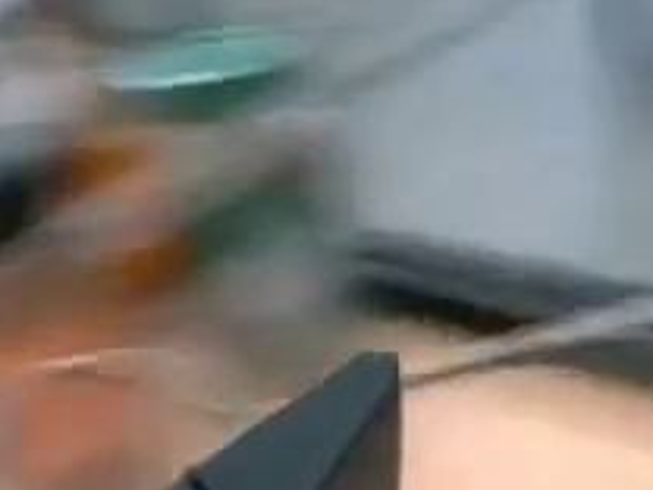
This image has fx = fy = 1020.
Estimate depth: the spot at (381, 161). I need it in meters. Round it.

Approx. 2.44 m.

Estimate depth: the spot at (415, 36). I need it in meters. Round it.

Approx. 3.14 m.

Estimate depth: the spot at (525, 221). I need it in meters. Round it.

Approx. 2.08 m.

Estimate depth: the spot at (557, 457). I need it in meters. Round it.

Approx. 0.29 m.

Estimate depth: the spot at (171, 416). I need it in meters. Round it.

Approx. 0.31 m.

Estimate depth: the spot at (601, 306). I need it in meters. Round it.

Approx. 0.31 m.

